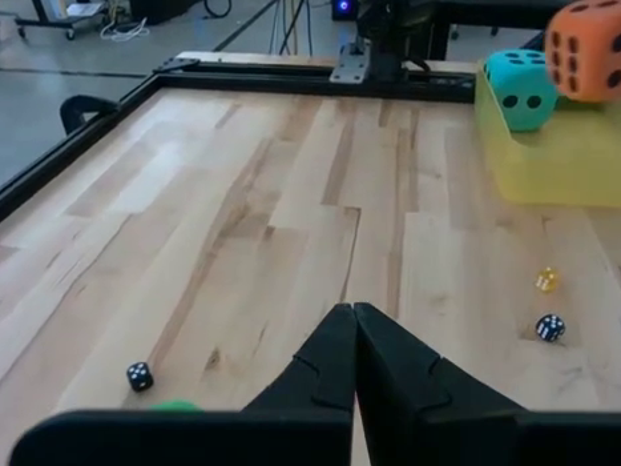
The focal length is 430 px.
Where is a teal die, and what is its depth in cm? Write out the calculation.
Position in the image: (521, 91)
Edge pixels: (509, 49), (536, 127)
Span in the image = √((536 - 509)² + (127 - 49)²) = 83 px
True span ≈ 10.3 cm
Distance = focal length · true span / span in the image = 430 · 10.3 / 83 = 53.4 cm
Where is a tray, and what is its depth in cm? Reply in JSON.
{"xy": [589, 152], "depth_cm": 39.2}
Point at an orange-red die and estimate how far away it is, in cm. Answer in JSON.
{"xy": [612, 48], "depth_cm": 38.4}
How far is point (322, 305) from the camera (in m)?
0.345
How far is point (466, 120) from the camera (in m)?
0.589
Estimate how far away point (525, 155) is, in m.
0.404
